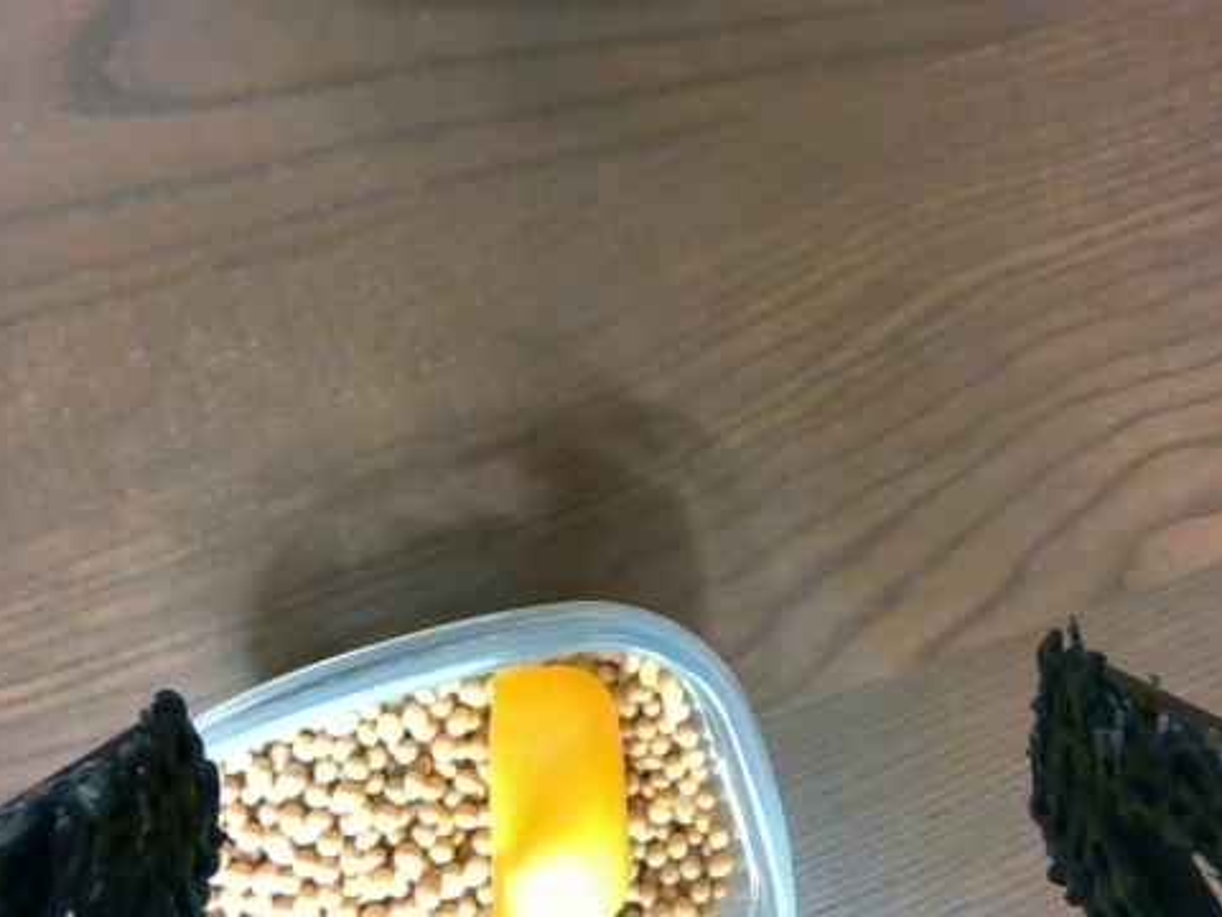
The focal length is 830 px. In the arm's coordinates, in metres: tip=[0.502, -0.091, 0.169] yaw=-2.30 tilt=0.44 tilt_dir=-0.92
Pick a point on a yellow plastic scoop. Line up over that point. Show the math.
Yellow plastic scoop: at (561, 864)
Spot straight below the gripper: (545, 562)
Offset right in the picture ≈ 0.001 m
Offset up in the picture ≈ -0.055 m
Picture right, in the arm's axes = (cos(yaw), sin(yaw)) = (cos(-2.30), sin(-2.30)) = (-0.666, -0.746)
Picture up, in the arm's axes = (-sin(yaw), cos(yaw)) = (0.746, -0.666)
Move = offset right · picture right + offset up · picture up = 0.001 · (-0.666, -0.746) + (-0.055) · (0.746, -0.666) = (-0.042, 0.036) m
New position = tip + move = (0.502, -0.091) + (-0.042, 0.036) = (0.460, -0.055) m
Distance to move = √((-0.042)² + 0.036²) = 0.055 m
Lined up to begin with (within 0.02 m)? 0.055 ≥ 0.02, so no
